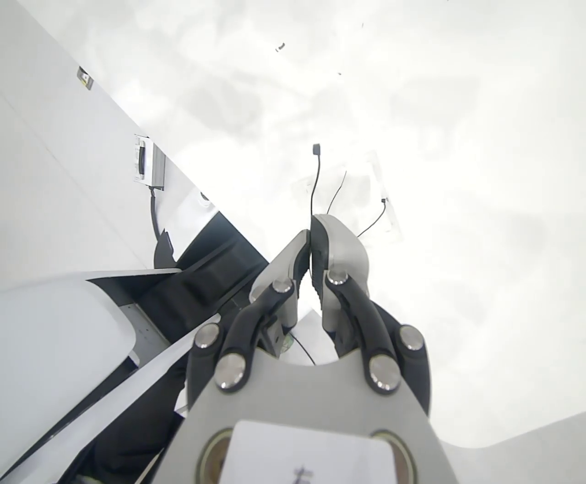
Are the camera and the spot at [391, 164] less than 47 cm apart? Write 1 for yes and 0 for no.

1

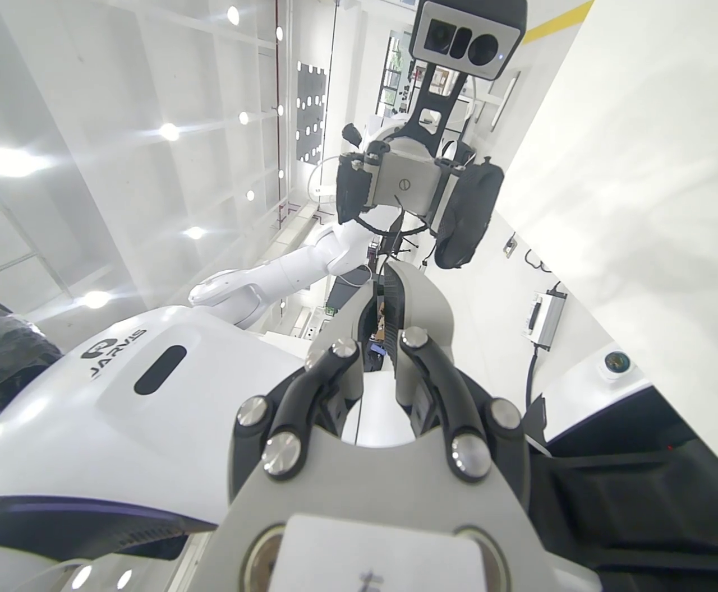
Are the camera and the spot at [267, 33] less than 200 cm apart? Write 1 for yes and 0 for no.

0

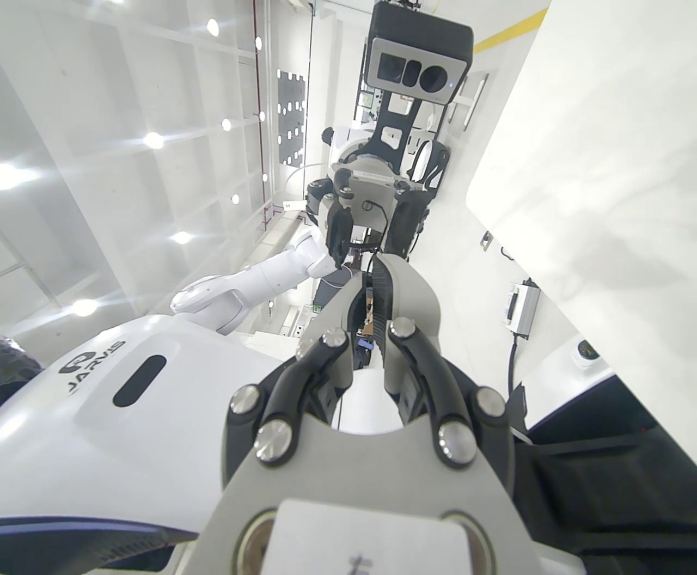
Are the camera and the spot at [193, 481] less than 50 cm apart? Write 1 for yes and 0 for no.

1

